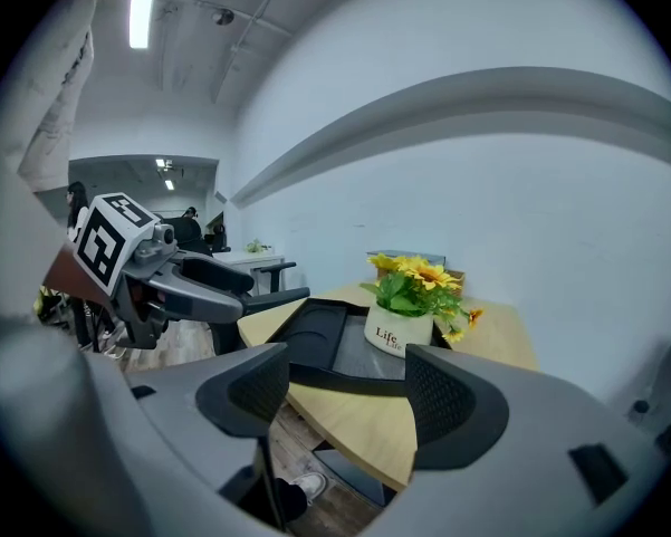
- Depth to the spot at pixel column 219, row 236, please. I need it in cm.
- 244.2cm, roughly.
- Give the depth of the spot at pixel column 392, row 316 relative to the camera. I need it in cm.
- Depth: 25.8cm.
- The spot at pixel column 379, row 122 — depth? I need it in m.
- Roughly 0.609m from the viewpoint.
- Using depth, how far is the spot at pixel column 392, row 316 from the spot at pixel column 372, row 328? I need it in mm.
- My estimate is 50mm.
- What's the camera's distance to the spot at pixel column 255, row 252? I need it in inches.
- Somewhere near 63.0in.
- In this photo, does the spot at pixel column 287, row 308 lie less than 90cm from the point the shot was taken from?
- yes
